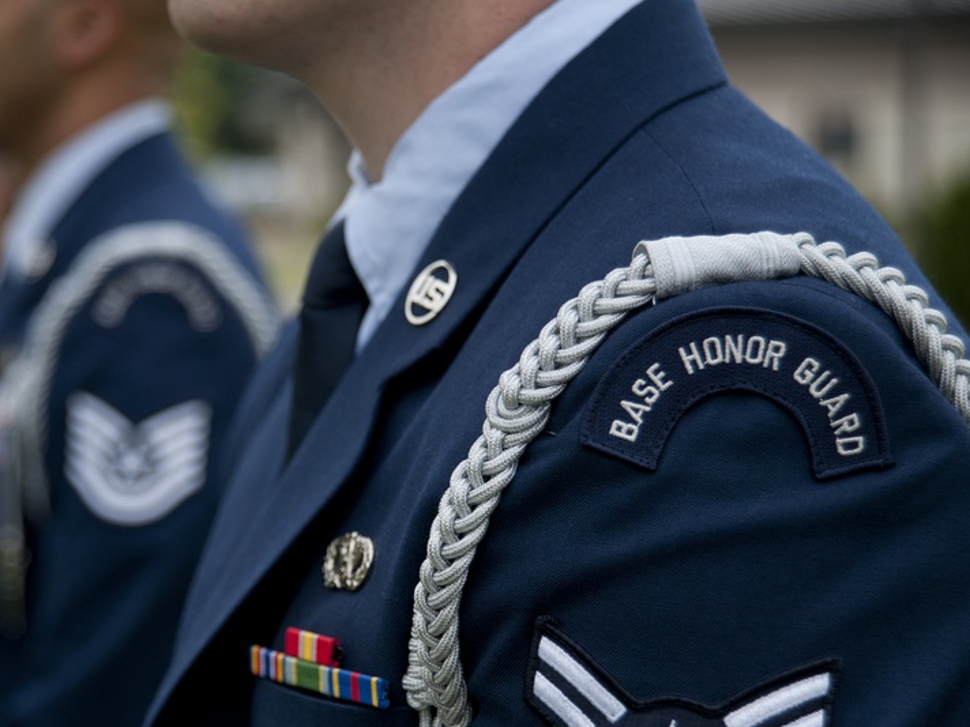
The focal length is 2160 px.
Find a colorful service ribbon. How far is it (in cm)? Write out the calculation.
Pixel: (319, 677)
Edges: (251, 659), (387, 696)
Apparent size = sqrt((387 - 251)**2 + (696 - 659)**2) = 141 px
Physical size ~ 5.7 cm
Distance from the camera = focal length * physical size / apparent size = 2160 * 5.7 / 141 = 87.3 cm
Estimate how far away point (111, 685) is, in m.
1.132
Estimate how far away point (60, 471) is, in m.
1.163
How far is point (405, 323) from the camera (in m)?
0.886
